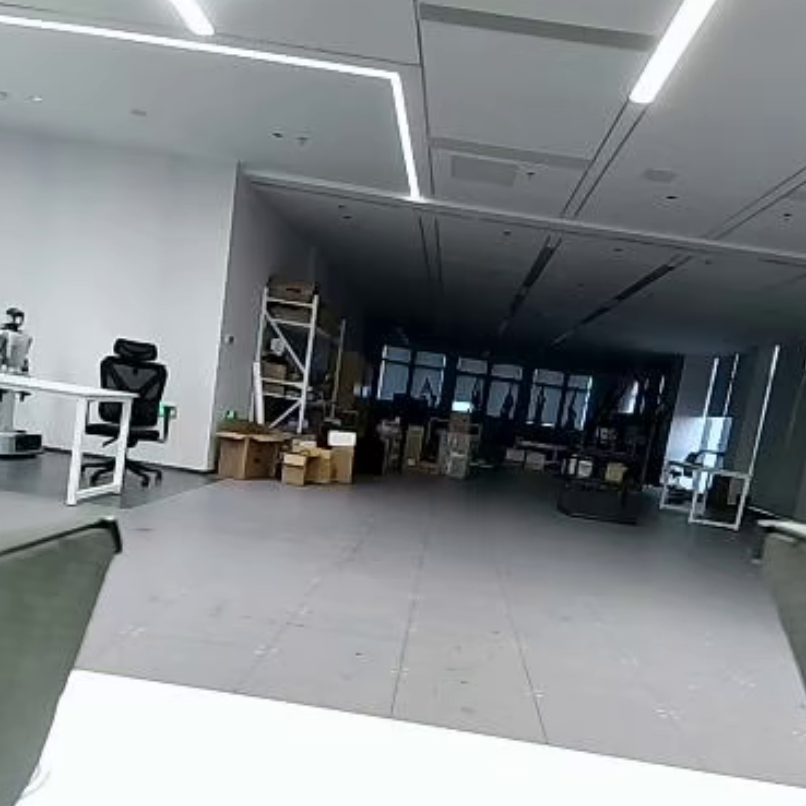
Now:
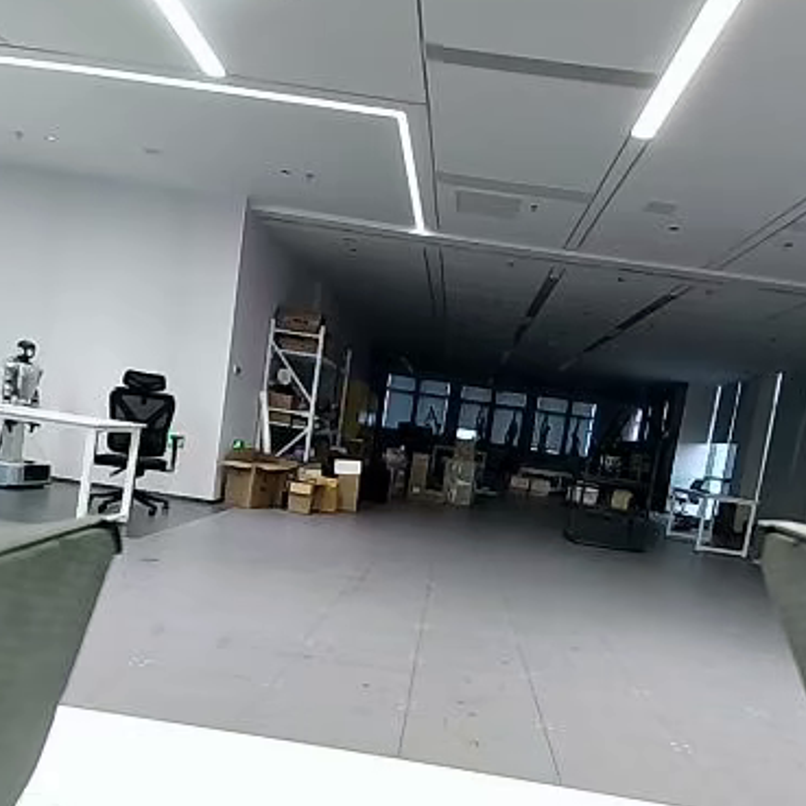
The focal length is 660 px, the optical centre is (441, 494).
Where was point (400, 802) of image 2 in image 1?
[377, 754]
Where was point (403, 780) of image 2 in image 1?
[380, 734]
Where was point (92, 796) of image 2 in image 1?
[75, 747]
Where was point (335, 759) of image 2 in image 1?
[315, 714]
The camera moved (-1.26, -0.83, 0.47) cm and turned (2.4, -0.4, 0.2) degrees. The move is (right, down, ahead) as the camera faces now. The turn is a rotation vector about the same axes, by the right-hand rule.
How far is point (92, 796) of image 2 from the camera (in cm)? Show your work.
Same point in image 1: (75, 747)
Lens distortion: small
With the camera's turn undone = (75, 747) rotated by (-2.4, 0.4, -0.2) degrees = (76, 779)
Parallax in y = 779 - 796 = -17 px
Pixels from centre = 779 - 494 = 285 px
Depth = (focal length × move down - pixels from centre × move ahead) / parallax = (660 × (-0.83) - 285 × 0.47) / (-17) = (-547.8 - 133.95) / (-17) = -681.75 / (-17) = 40.1 cm
